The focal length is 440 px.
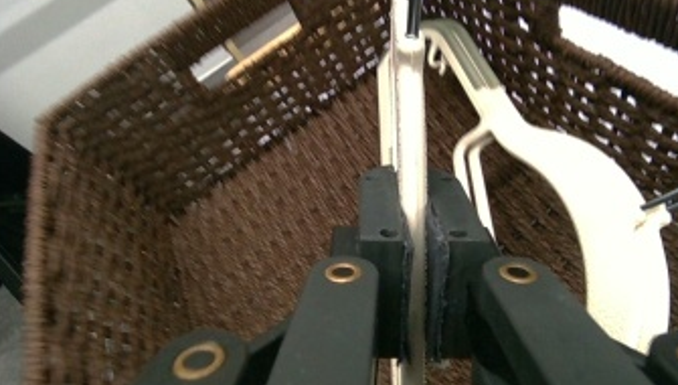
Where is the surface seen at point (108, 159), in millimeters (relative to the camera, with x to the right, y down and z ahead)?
(-150, -22, 292)

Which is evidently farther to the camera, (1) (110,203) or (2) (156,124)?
(2) (156,124)

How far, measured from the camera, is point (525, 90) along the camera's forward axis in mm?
263

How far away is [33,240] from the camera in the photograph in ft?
0.65

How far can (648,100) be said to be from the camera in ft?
0.60

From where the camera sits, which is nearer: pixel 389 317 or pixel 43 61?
pixel 389 317

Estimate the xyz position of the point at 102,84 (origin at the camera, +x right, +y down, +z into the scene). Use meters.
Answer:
(-0.141, -0.065, 0.266)

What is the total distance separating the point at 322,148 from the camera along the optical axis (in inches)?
12.86

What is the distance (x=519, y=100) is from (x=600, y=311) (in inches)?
6.65

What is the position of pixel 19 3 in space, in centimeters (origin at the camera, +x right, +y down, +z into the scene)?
(-77.7, -46.2, 108.6)

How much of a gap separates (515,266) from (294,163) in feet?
0.87

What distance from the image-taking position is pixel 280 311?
0.27m

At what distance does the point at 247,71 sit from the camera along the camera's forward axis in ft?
1.00

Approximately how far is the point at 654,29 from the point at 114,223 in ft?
0.93

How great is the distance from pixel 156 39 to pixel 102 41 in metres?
1.14

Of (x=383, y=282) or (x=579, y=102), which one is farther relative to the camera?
(x=579, y=102)

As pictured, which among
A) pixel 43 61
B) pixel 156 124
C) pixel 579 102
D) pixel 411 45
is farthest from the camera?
pixel 43 61

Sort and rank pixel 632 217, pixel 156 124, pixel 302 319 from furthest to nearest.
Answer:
pixel 156 124 > pixel 632 217 > pixel 302 319

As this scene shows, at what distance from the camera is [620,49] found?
25.2 centimetres

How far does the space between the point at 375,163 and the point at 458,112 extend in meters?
0.07

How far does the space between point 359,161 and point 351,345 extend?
0.835ft

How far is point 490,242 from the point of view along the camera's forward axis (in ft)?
0.26

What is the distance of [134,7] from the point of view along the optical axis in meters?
1.20
